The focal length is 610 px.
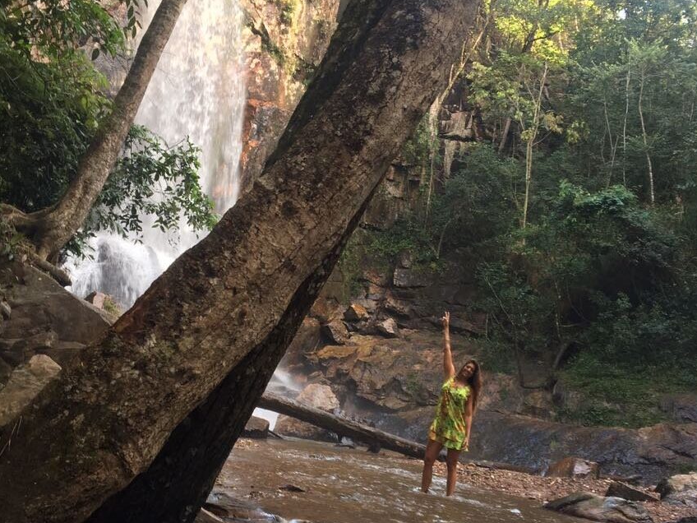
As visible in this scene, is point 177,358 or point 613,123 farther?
point 613,123

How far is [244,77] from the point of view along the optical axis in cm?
2512

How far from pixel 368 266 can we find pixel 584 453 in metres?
12.1

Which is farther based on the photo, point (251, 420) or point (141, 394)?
point (251, 420)

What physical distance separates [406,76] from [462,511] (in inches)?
209

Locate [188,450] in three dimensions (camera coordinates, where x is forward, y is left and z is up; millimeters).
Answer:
(3125, 822, -970)

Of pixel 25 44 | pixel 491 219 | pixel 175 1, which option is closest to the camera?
pixel 25 44

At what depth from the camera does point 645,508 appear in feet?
26.0

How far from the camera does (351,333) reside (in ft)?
67.9

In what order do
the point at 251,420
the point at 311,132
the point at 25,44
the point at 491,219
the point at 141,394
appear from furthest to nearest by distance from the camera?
the point at 491,219, the point at 251,420, the point at 25,44, the point at 311,132, the point at 141,394

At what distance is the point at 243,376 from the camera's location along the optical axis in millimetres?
3086

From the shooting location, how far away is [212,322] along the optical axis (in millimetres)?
2539

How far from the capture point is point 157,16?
8724mm

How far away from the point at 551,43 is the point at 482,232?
26.3 feet

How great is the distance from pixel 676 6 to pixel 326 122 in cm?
2530

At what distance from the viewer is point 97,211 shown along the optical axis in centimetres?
1090

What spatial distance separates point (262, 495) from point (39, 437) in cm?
393

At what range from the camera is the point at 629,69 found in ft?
69.1

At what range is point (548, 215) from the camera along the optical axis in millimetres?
18695

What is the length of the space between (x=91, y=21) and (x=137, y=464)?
6533 millimetres

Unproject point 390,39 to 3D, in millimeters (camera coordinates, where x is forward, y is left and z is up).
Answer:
(2978, -202, 1080)

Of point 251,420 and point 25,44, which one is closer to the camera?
point 25,44

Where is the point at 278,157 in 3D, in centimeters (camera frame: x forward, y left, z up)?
(315, 36, 54)
